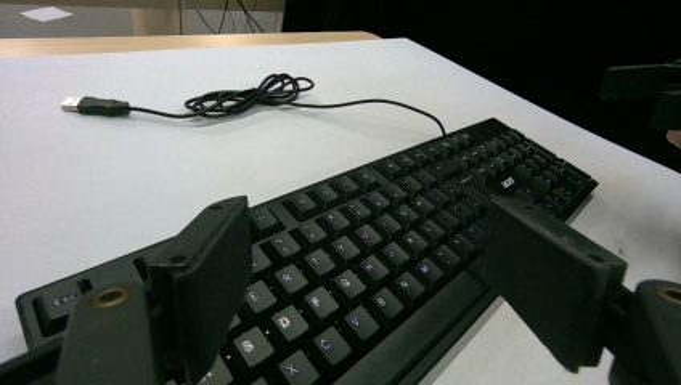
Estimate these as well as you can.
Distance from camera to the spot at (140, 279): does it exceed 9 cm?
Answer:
Yes
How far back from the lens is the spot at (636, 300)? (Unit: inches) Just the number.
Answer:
2.5
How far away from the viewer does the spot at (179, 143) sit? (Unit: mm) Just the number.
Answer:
269
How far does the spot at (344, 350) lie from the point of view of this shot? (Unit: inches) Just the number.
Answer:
6.1
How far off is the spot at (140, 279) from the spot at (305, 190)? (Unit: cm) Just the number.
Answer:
10.7
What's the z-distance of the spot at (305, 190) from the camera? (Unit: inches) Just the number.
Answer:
9.0
